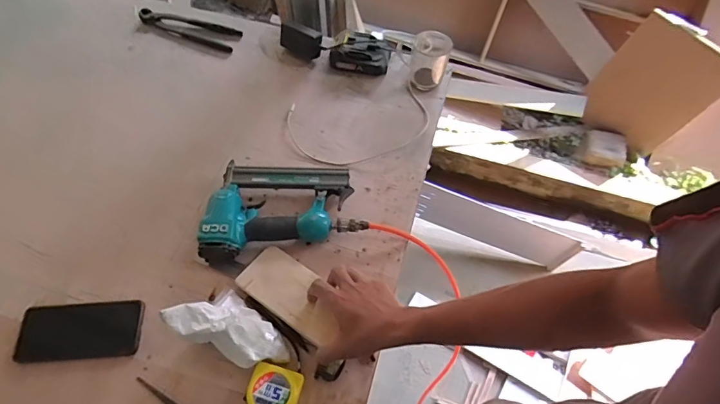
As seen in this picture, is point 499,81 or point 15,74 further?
point 499,81

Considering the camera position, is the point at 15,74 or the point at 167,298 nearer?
the point at 167,298

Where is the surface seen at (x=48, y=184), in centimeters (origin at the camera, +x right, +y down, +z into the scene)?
(-54.2, -3.1, 76.5)

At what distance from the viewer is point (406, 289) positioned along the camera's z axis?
1577mm

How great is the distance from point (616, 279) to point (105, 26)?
43.09 inches

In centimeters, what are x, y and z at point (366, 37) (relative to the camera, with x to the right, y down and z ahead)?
(1.2, -33.5, 89.5)

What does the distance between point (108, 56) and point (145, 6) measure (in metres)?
0.151

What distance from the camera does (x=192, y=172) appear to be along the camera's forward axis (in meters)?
0.799

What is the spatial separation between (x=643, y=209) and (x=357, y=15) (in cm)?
182.8

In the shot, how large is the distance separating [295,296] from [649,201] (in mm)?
2107

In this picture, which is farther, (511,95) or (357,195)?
(511,95)

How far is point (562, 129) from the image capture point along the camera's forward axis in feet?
7.501

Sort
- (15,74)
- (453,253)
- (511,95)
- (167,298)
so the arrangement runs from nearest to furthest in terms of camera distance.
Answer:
1. (167,298)
2. (15,74)
3. (453,253)
4. (511,95)

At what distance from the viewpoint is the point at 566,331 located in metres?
0.449

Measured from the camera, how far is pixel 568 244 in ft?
4.809

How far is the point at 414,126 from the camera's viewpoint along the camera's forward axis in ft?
2.719

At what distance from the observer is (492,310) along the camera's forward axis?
1.590 ft

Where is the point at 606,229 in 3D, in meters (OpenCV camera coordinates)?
(1.263, 0.140, 2.247)

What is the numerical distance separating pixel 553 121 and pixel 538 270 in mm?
988

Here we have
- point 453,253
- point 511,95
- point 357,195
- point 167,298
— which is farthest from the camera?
point 511,95

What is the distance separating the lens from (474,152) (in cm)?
229.4

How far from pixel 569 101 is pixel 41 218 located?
216.4 centimetres

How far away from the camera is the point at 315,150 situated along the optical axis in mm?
806
